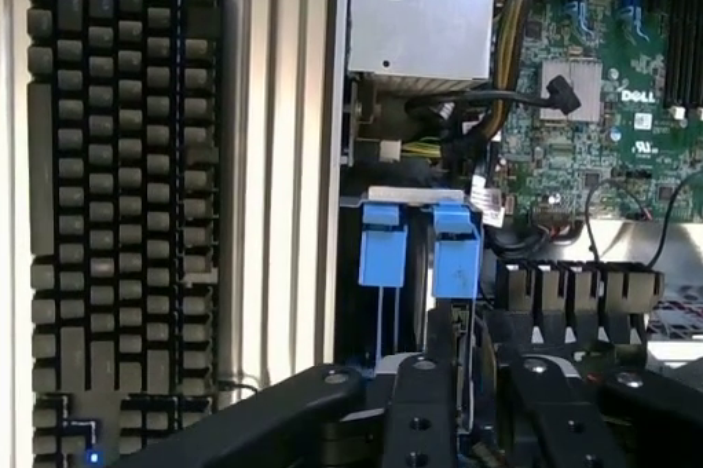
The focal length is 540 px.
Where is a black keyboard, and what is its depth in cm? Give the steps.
Location: (127, 50)
Endpoints: (32, 231), (218, 231)
Span in the image = 218 − 32 = 186 px
Actual span ≈ 12.0 cm
Distance = focal length × actual span / span in the image = 540 × 12.0 / 186 = 34.8 cm
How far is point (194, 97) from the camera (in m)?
0.360
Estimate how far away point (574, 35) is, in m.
0.394
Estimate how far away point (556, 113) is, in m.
0.391
